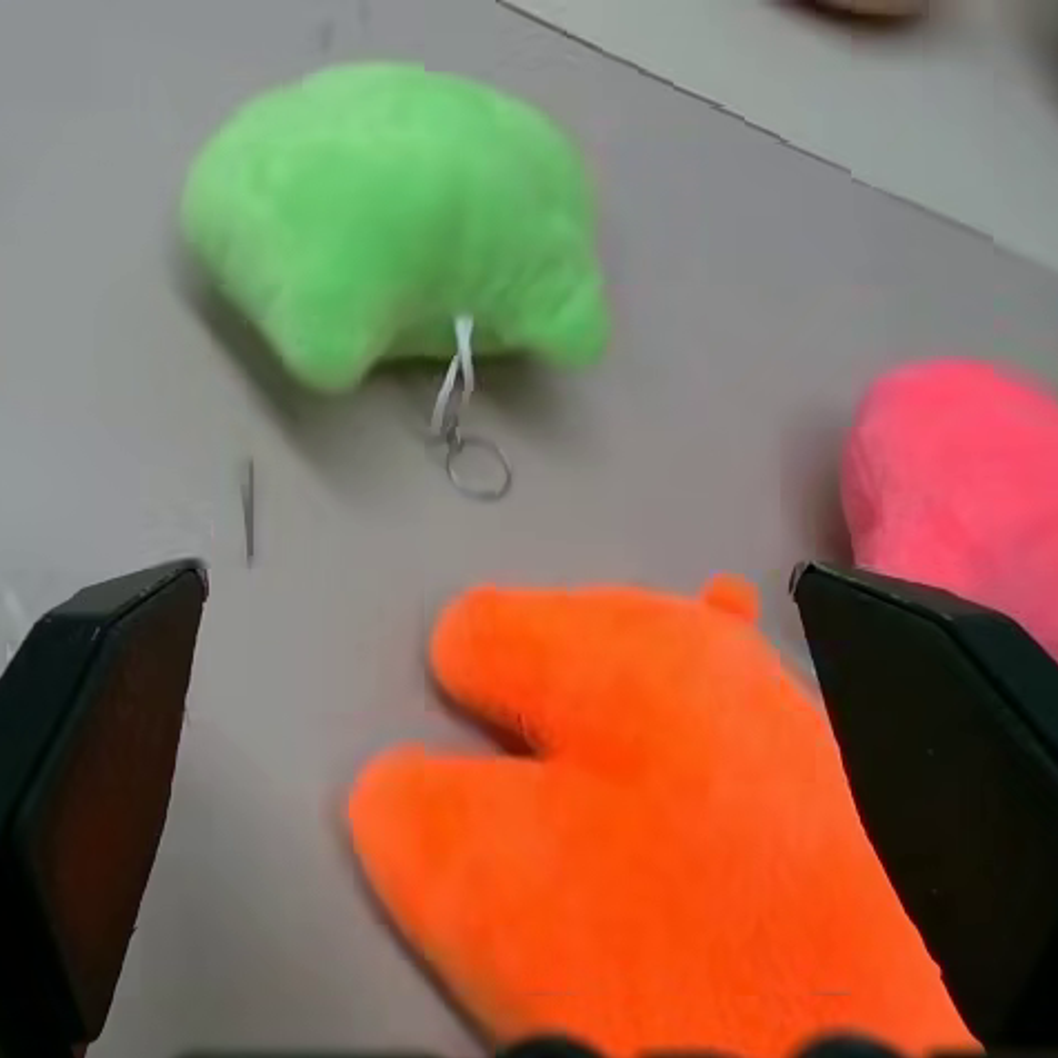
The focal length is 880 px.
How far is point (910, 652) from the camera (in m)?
0.08
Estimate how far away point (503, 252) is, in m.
0.20
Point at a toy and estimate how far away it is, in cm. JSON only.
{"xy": [376, 201], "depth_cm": 18.8}
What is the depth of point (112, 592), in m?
0.09
